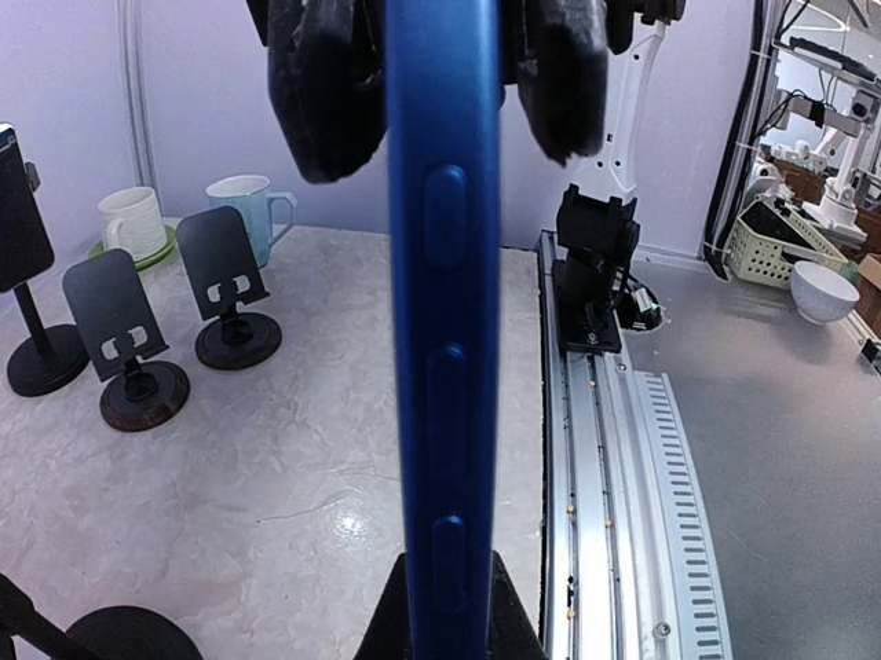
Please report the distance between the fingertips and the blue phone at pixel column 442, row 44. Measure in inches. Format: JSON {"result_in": 3.7}
